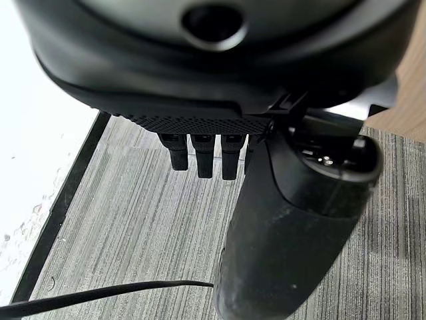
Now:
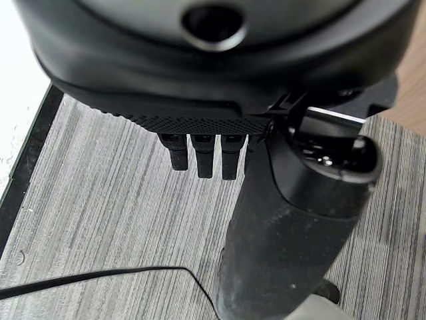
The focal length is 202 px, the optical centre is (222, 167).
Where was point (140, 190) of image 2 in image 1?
[154, 216]
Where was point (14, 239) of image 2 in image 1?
[48, 266]
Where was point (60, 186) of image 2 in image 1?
[89, 217]
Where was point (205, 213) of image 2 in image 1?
[212, 234]
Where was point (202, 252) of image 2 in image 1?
[209, 274]
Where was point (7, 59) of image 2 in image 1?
[55, 118]
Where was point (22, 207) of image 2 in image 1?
[58, 238]
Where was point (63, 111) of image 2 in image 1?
[96, 155]
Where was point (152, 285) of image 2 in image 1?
[163, 309]
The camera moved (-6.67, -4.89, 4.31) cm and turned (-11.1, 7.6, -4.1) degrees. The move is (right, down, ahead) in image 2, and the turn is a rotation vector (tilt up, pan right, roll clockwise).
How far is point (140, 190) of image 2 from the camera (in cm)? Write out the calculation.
Match in image 1: (154, 216)
Lens distortion: small
Corrected for the turn = (154, 216) rotated by (11.1, -7.6, 4.1) degrees = (123, 171)
Disparity in y = 171 - 190 = -19 px
Pixels from centre = 171 - 167 = 4 px
Depth = (focal length · move down - pixels from centre · move ahead) / disparity = (202 · (-4.89) - 4 · 4.31) / (-19) = (-987.78 - 17.24) / (-19) = -1005.02 / (-19) = 52.9 cm
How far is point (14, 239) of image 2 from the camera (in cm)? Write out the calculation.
Match in image 1: (48, 266)
Lens distortion: small
Corrected for the turn = (48, 266) rotated by (11.1, -7.6, 4.1) degrees = (5, 217)
Disparity in y = 217 - 239 = -22 px
Pixels from centre = 217 - 167 = 50 px
Depth = (focal length · move down - pixels from centre · move ahead) / disparity = (202 · (-4.89) - 50 · 4.31) / (-22) = (-987.78 - 215.5) / (-22) = -1203.28 / (-22) = 54.7 cm
